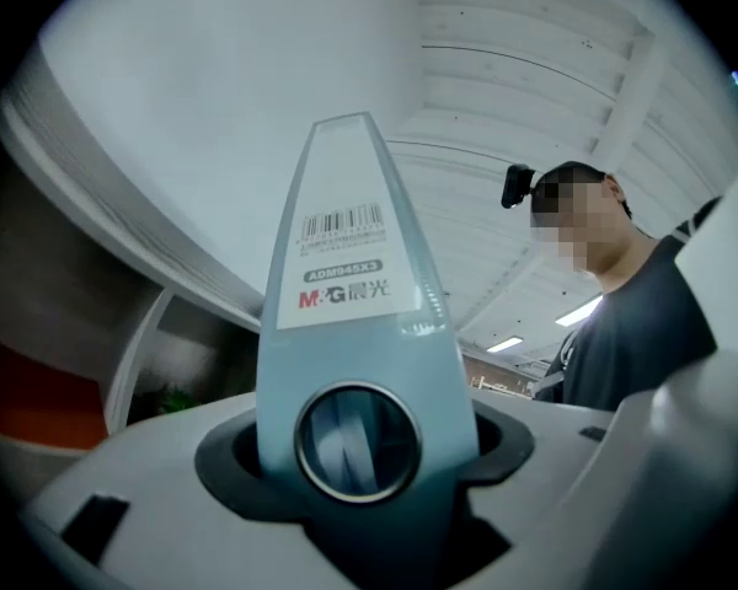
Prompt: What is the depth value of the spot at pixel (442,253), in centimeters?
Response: 231.4 cm.

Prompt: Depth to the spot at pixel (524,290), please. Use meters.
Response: 2.022 m.

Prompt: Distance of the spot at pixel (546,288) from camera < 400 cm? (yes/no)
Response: Yes.

